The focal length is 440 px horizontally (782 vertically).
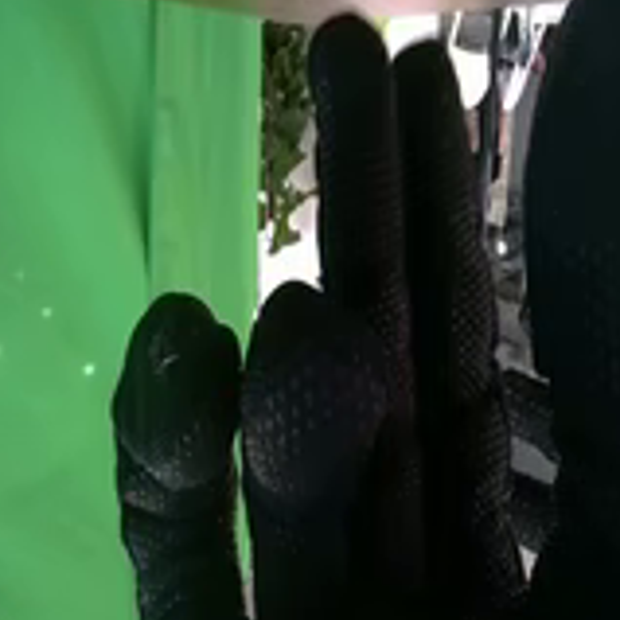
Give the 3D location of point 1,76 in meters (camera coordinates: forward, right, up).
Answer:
(0.996, -0.660, 0.282)

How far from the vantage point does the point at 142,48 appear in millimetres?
1151

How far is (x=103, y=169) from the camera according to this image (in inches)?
44.84

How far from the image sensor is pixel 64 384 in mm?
1160

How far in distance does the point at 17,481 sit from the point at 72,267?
13.03 inches

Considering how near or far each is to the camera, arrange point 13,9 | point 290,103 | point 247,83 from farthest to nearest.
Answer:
point 290,103 > point 247,83 > point 13,9

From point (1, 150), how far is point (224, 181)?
523mm

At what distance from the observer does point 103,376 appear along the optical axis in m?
1.206

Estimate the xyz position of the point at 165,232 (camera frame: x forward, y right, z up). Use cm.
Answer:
(122.8, -38.9, 11.8)

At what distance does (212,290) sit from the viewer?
131.5 centimetres

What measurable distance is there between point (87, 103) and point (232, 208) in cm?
40.1

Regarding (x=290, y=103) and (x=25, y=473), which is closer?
(x=25, y=473)

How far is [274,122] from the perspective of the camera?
9.113 feet

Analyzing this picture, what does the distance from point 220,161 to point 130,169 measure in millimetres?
245

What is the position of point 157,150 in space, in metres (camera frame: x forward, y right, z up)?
(1.196, -0.398, 0.237)

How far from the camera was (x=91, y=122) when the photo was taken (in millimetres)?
1107

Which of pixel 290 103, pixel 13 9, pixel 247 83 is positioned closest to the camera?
pixel 13 9

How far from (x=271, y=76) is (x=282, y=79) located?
76 mm

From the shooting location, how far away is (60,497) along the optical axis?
1194mm

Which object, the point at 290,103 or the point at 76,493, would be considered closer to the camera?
the point at 76,493

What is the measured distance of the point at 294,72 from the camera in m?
2.770

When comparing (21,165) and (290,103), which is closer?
(21,165)

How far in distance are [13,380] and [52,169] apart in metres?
0.301
